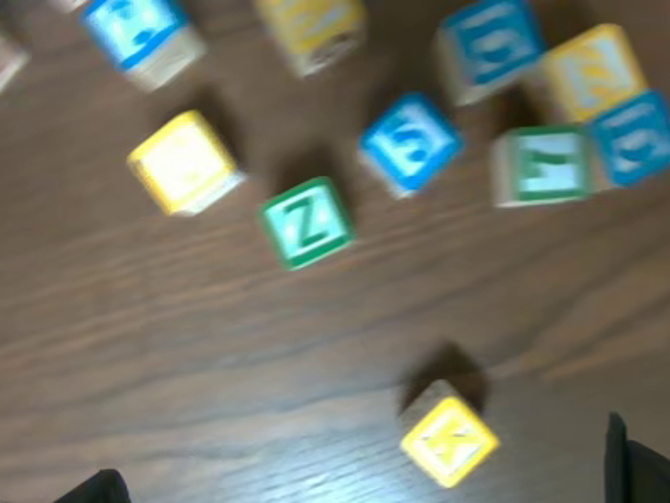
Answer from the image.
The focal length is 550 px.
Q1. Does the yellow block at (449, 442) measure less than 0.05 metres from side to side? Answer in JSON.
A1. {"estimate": true}

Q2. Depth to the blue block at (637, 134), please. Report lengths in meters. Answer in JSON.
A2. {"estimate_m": 0.223}

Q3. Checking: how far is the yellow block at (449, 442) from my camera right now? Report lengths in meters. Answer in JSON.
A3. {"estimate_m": 0.234}

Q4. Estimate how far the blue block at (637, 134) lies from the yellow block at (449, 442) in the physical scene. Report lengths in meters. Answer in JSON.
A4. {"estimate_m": 0.149}

